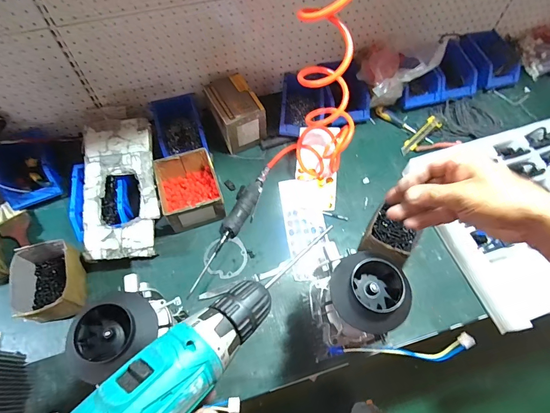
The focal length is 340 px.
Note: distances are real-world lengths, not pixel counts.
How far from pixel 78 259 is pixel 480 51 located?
4.016 feet

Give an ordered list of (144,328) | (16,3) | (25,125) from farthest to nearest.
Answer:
1. (25,125)
2. (16,3)
3. (144,328)

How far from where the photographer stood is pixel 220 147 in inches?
37.19

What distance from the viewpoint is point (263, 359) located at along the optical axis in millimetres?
701

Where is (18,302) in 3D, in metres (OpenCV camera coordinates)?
(-0.514, 0.193, 0.681)

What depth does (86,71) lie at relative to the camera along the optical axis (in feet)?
2.595

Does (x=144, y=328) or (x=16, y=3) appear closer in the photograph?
(x=144, y=328)

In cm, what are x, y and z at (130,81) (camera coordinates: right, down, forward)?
(-36.0, -31.2, 84.8)

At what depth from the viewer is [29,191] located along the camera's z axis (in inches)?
33.28

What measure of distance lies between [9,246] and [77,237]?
0.636 feet

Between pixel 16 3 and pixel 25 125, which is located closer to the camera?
pixel 16 3

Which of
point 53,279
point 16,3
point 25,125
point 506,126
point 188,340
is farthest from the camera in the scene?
point 506,126

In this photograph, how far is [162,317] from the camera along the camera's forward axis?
0.518 m

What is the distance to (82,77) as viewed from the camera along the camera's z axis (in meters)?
0.800

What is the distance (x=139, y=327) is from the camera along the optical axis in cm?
42.2

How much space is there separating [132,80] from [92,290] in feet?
1.676

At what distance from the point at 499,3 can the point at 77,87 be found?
118.1 cm

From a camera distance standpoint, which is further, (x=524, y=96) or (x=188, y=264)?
(x=524, y=96)

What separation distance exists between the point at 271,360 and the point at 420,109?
80.1 cm

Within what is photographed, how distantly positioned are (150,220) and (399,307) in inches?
21.67

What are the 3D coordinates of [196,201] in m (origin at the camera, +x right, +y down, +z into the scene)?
(-0.195, -0.012, 0.838)

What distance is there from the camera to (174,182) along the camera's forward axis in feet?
2.857

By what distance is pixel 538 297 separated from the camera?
26.00 inches
